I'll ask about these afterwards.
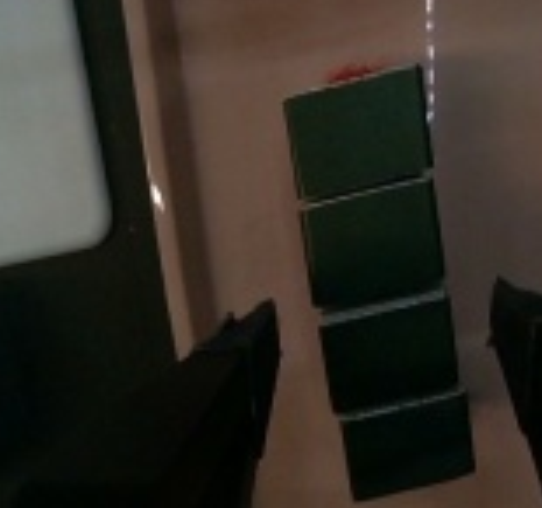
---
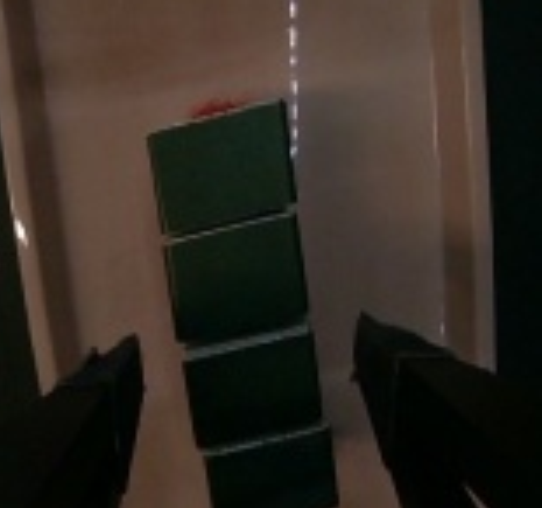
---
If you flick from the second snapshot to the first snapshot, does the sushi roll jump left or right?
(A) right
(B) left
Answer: (A)
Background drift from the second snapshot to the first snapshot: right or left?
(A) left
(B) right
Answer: (B)
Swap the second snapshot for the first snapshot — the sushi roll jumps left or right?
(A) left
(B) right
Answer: (B)
